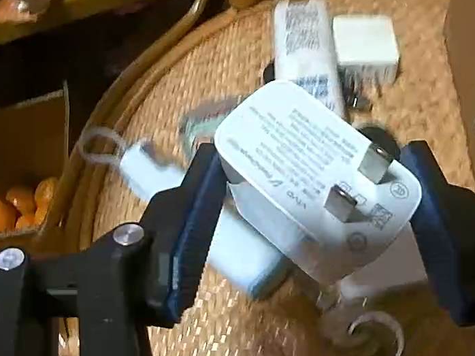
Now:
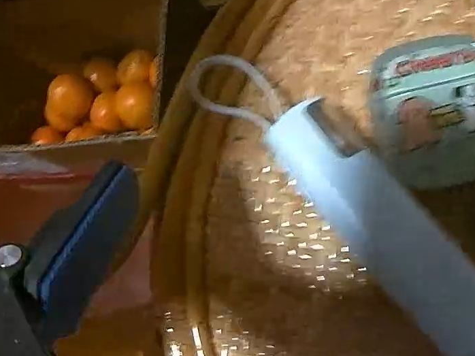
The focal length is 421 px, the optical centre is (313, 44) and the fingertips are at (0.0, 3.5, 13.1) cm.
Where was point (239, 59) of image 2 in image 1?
[111, 131]
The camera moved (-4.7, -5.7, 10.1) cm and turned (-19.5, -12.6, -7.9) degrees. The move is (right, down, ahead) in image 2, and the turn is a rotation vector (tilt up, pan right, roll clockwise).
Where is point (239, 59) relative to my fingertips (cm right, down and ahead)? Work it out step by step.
In image 1: (111, 131)
Lens distortion: too large to triangulate
Depth ≈ 19.0 cm
Right of the camera = (x - centre x) × depth / focal length = (239 - 313) × 19.0 / 421 = -3.3 cm
Down from the camera = (y - centre y) × depth / focal length = (59 - 44) × 19.0 / 421 = 0.7 cm
Offset = (right, down, depth) - fingertips = (-3.3, 0.7, 19.0) - (0.0, 3.5, 13.1) = (-3.3, -2.8, 5.9) cm
If I closed now, would that point be between the fingertips? no
